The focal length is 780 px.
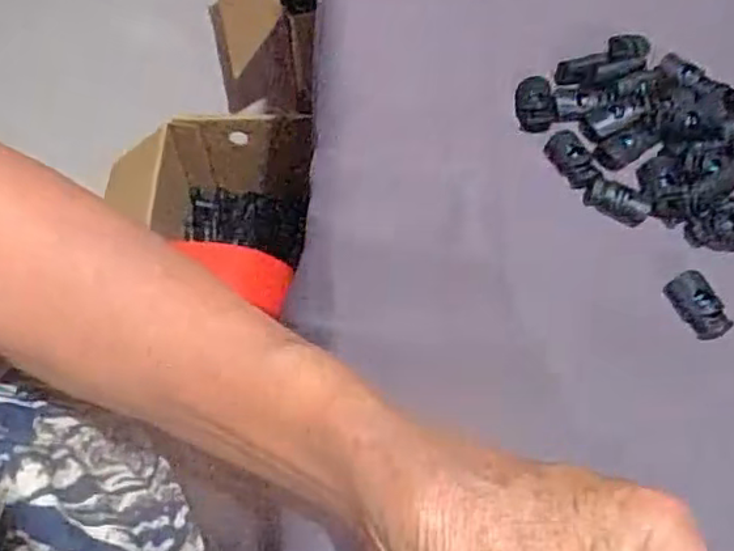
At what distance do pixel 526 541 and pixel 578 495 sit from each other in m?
0.020

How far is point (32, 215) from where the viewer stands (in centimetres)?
27.9

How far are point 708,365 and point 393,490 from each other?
32.5 centimetres

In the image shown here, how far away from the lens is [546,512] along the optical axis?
0.208 m

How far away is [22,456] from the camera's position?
11.08 inches

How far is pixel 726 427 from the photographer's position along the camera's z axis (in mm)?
486

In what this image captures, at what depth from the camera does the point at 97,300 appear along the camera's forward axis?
0.274 m

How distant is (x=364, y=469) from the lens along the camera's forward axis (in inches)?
8.75

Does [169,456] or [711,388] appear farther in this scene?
[711,388]

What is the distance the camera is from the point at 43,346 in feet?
0.920

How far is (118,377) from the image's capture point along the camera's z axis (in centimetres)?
27.7

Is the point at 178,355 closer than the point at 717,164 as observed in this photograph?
Yes

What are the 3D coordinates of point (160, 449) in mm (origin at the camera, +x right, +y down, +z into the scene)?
(-94, 79, 346)

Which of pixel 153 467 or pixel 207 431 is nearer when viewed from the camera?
pixel 207 431

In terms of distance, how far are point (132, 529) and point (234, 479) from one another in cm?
5.4

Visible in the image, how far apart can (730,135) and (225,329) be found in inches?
9.90

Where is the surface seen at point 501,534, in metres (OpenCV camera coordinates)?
(0.035, 0.068, 0.205)

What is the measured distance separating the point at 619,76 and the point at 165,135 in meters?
0.584

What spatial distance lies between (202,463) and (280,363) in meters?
0.126

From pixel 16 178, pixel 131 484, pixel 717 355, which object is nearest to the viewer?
pixel 16 178

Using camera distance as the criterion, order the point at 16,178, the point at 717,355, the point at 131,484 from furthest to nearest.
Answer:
1. the point at 717,355
2. the point at 131,484
3. the point at 16,178

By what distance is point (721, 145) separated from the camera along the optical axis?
361 mm

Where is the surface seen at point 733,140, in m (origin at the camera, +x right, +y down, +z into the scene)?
(0.164, -0.060, 0.361)
